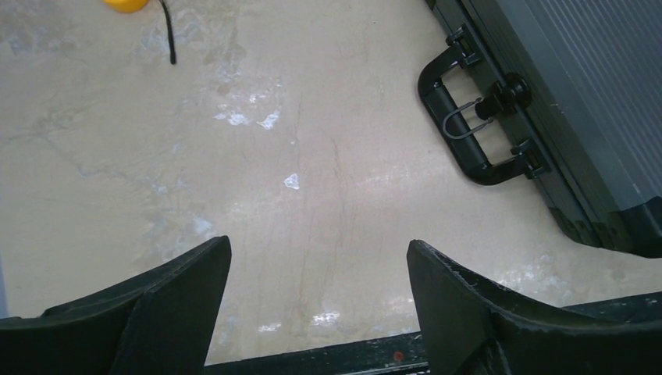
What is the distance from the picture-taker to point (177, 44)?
37.0cm

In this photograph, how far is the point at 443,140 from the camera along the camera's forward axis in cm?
35.7

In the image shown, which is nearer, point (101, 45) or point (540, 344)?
point (540, 344)

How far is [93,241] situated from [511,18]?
1.515ft

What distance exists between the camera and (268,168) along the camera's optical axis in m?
0.36

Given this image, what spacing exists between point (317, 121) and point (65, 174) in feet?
0.94

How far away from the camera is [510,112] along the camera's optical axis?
310mm

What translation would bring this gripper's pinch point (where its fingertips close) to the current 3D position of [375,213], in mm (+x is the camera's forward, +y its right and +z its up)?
(211, 50, -2)

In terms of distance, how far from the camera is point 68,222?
0.37 meters

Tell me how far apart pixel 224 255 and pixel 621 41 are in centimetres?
32.2

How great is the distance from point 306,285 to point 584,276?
29.3cm

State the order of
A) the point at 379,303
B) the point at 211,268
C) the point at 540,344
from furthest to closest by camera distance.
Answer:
the point at 379,303 → the point at 211,268 → the point at 540,344

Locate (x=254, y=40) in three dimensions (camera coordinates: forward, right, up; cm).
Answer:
(36.7, -8.9, 16.3)

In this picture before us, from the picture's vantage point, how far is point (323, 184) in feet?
1.19

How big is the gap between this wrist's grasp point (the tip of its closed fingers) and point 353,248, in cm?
21.6

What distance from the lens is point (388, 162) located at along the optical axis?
0.36 metres

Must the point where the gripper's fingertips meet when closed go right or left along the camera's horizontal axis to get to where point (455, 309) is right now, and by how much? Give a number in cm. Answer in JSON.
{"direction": "right", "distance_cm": 4.0}

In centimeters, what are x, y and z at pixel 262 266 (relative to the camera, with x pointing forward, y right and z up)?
(36.2, -7.8, -8.3)

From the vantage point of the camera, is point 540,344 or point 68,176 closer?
point 540,344

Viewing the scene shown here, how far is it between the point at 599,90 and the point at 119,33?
469mm

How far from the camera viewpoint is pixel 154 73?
37.0 cm

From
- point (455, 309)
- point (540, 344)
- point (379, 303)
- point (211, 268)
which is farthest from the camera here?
point (379, 303)

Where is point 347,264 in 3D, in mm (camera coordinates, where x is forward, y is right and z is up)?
(359, 13, -80)

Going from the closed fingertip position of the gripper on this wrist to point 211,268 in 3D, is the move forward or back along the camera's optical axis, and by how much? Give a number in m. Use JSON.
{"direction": "back", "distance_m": 0.024}

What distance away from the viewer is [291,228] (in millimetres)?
362

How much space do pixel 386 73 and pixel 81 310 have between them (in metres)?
0.34

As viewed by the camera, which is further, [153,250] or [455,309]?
[153,250]
